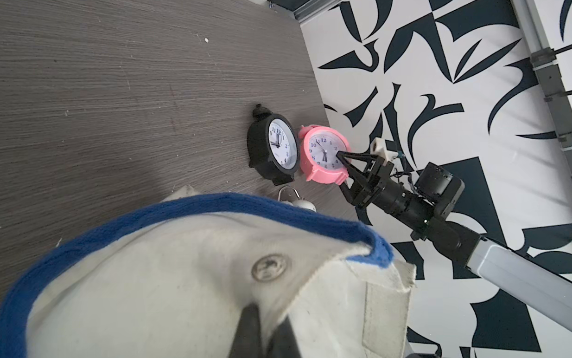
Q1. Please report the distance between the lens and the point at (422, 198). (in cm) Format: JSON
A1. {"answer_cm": 60.2}

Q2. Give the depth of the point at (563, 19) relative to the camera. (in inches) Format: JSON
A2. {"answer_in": 24.1}

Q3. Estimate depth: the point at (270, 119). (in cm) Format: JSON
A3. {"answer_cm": 52.5}

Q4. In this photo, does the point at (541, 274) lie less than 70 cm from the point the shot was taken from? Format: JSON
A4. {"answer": true}

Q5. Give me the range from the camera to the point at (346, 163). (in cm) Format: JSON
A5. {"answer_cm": 61.5}

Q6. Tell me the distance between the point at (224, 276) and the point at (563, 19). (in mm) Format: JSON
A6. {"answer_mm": 798}

